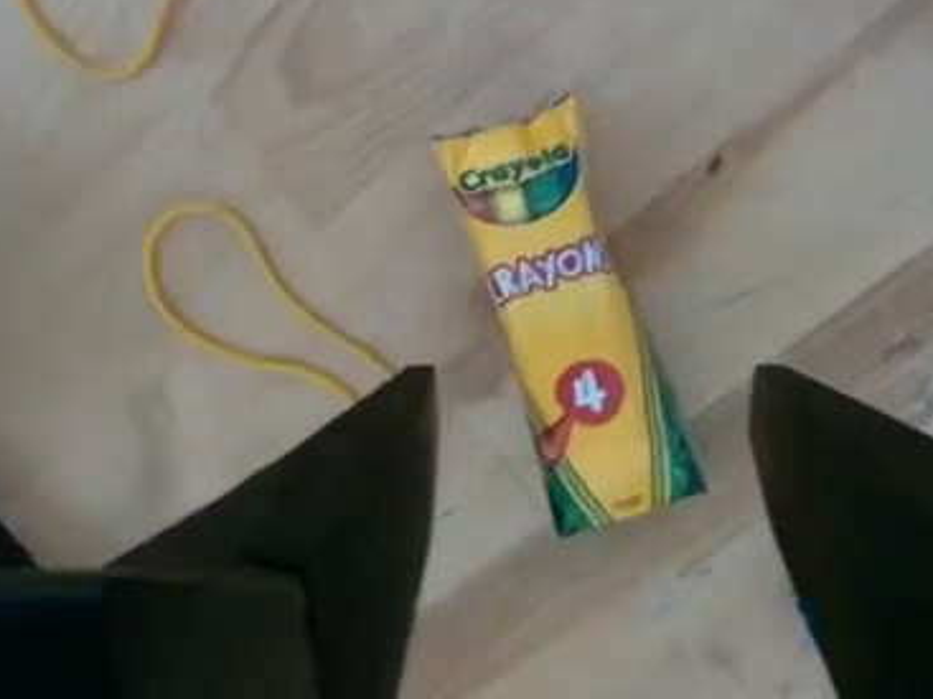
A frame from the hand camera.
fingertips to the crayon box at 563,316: 3 inches
